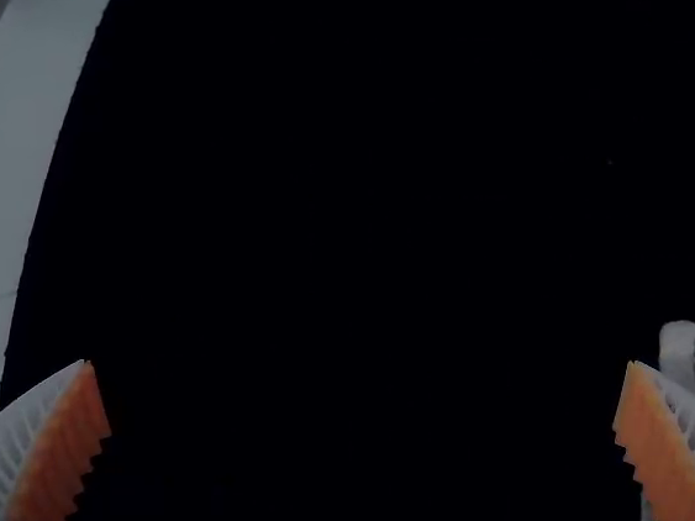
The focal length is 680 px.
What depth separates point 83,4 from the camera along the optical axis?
1.777 feet

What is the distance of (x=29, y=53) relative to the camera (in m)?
0.536

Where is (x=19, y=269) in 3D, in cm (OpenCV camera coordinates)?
(-21.1, 0.5, 38.8)

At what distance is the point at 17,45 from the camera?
0.557 m

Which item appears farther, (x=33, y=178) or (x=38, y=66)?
(x=38, y=66)

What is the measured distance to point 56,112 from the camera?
45.8 cm

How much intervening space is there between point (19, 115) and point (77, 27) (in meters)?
0.099

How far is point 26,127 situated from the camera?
46.6cm

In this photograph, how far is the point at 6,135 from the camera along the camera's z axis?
475 millimetres

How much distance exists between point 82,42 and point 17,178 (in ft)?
0.456

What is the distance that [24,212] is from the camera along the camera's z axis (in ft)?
1.357

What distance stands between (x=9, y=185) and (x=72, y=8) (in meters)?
0.215

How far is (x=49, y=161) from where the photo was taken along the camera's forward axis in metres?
0.430

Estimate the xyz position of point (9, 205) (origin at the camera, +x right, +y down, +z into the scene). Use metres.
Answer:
(-0.241, -0.040, 0.425)

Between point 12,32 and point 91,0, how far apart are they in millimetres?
120

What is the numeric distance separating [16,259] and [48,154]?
85 millimetres

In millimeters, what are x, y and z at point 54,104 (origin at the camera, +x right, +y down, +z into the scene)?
(-227, -121, 466)

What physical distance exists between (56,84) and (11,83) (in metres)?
0.080

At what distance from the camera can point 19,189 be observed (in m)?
0.429
